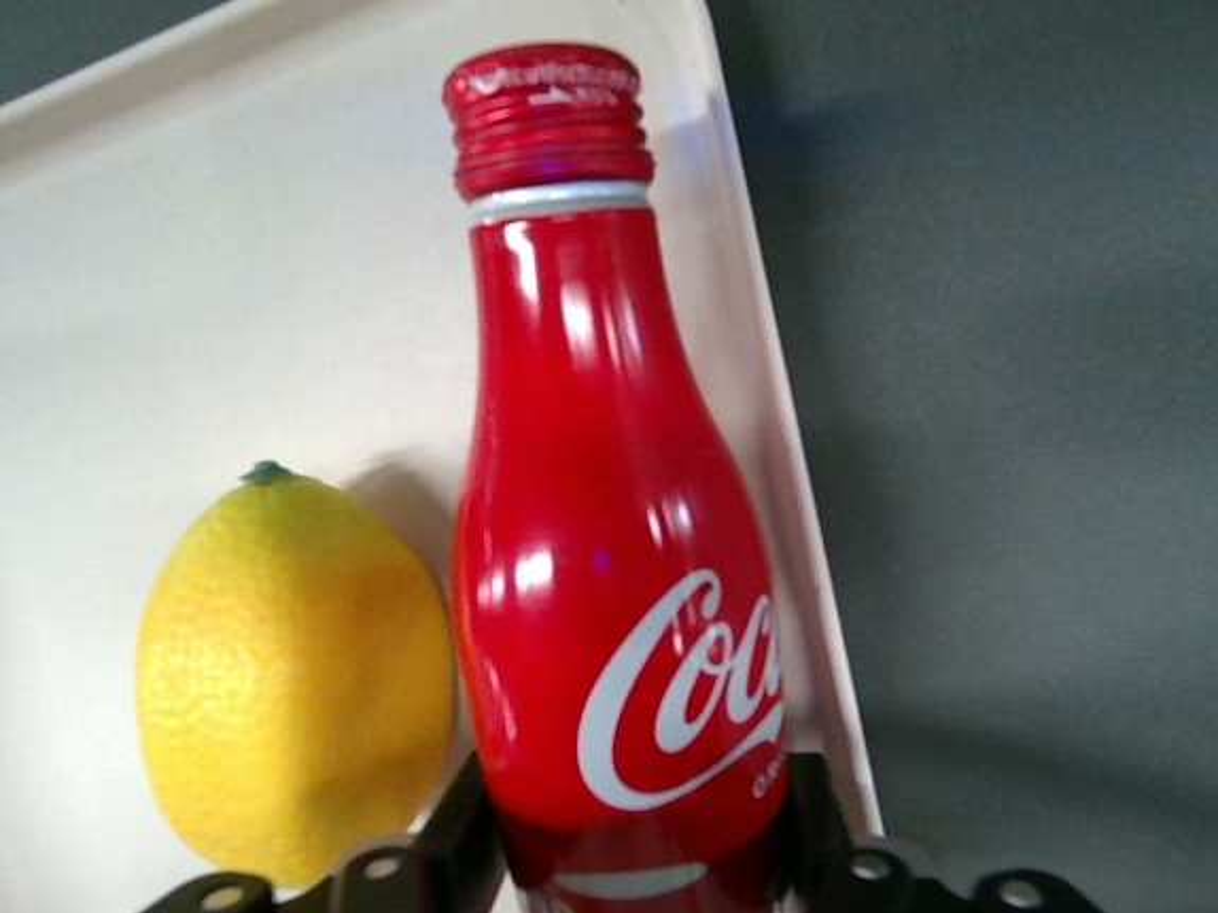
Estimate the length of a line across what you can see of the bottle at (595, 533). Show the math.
Real size: about 4.6 cm
Edge pixels: (454, 546), (757, 520)
Size in pixels = sqrt((757 - 454)^2 + (546 - 520)^2) = 304 px
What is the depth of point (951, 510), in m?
0.148
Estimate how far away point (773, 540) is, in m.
0.157
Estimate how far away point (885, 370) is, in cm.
14.7
